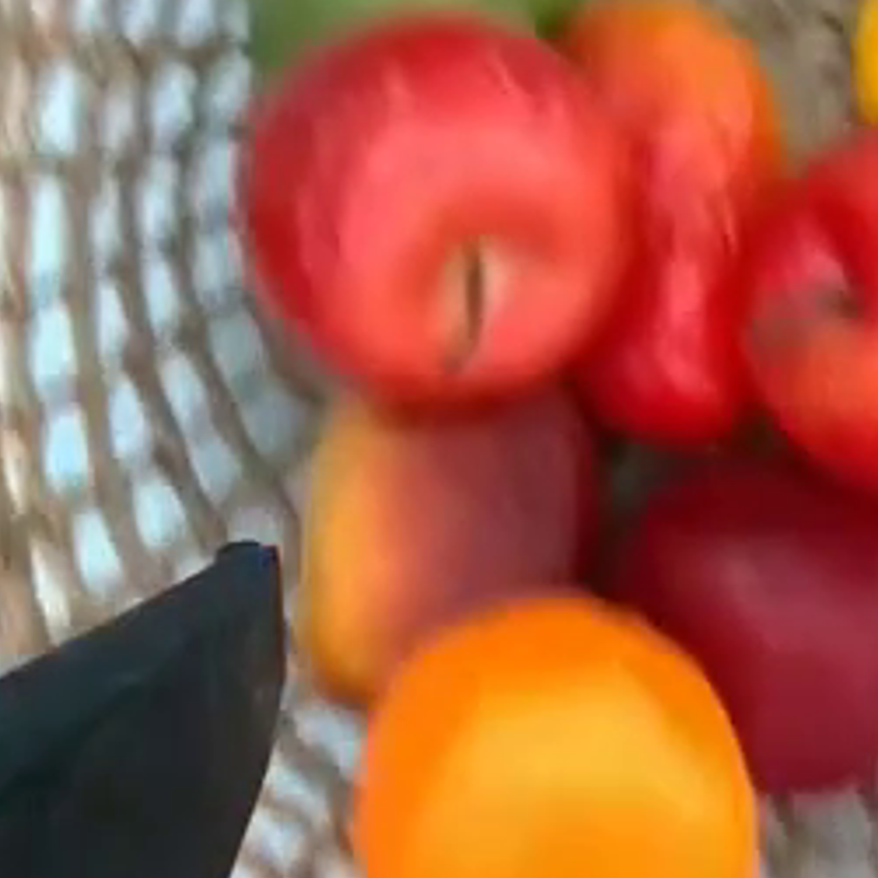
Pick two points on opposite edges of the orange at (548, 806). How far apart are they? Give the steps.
Physical size ≈ 6.6 cm
Opposite edges: (355, 806), (753, 806)
Size in pixels = 753 - 355 = 398 px
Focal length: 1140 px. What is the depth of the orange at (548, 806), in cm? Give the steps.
Distance from the camera = focal length * physical size / size in pixels = 1140 * 6.6 / 398 = 18.9 cm
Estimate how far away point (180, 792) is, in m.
0.082
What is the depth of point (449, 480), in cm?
23.4
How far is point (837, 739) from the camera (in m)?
0.236
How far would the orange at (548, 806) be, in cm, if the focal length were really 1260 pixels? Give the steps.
Distance from the camera = focal length * physical size / size in pixels = 1260 * 6.6 / 398 = 20.9 cm
